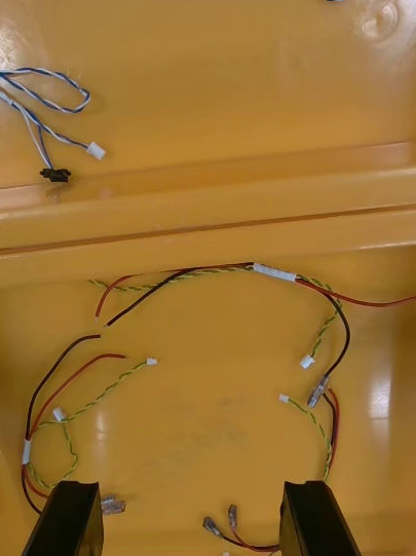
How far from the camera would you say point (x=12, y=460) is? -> 0.279 m.
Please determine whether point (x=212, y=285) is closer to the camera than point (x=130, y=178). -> No.
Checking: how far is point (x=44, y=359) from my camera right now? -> 0.251 m.
